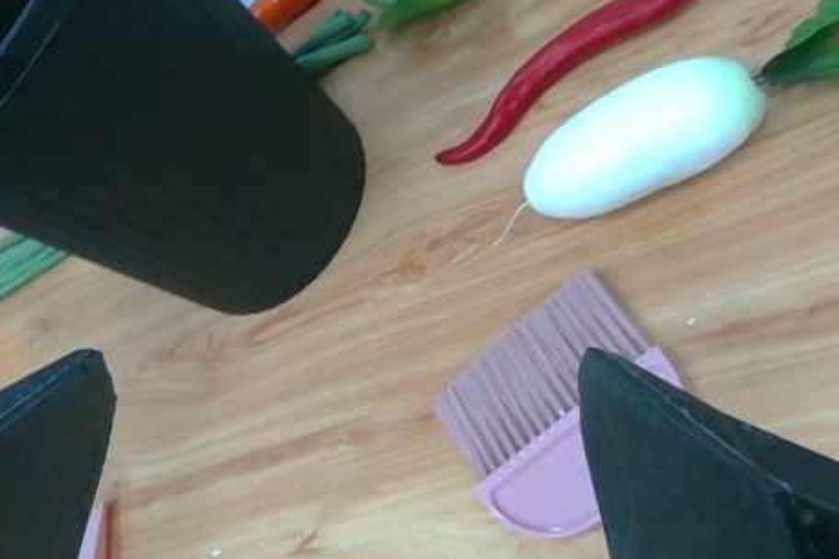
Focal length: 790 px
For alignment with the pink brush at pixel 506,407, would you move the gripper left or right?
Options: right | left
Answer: right
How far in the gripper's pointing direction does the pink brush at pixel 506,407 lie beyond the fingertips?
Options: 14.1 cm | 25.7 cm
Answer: 14.1 cm
